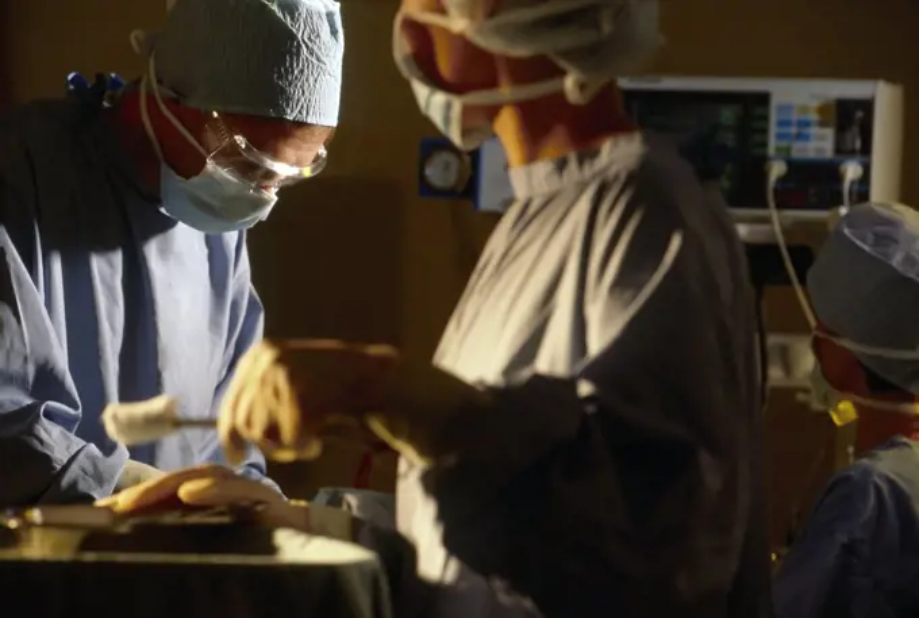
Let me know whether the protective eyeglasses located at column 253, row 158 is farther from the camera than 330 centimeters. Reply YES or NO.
NO
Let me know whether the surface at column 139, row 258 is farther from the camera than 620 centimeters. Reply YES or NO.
NO
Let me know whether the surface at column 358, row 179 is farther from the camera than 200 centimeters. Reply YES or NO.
YES
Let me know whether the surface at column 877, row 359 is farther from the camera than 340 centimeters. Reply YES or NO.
NO
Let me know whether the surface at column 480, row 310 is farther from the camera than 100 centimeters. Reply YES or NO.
YES
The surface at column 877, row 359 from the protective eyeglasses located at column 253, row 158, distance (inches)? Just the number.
35.6
